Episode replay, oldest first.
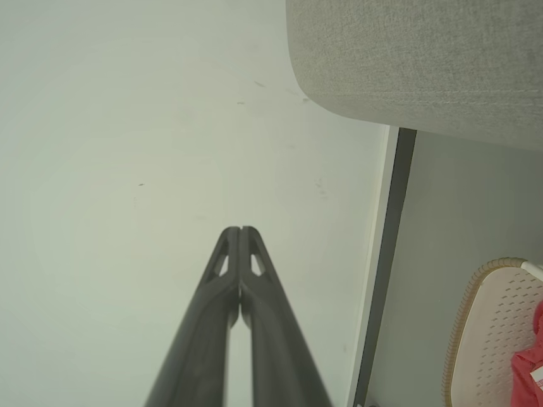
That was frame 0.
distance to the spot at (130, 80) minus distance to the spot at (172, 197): -3 in
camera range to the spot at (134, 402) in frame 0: 32 in
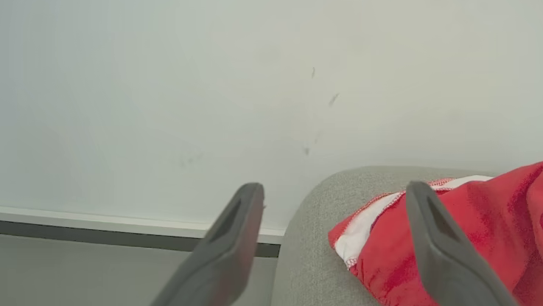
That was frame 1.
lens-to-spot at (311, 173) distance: 23 in
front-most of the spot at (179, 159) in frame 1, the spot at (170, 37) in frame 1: The spot at (170, 37) in frame 1
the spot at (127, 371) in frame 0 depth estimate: 31 in
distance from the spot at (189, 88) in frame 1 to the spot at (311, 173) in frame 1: 9 in
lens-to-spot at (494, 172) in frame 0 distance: 21 in
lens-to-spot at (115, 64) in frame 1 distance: 22 in
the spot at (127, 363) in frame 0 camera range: 31 in
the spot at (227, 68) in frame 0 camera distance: 23 in
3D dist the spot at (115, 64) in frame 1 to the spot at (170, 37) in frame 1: 4 in
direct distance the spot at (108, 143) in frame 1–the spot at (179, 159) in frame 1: 4 in
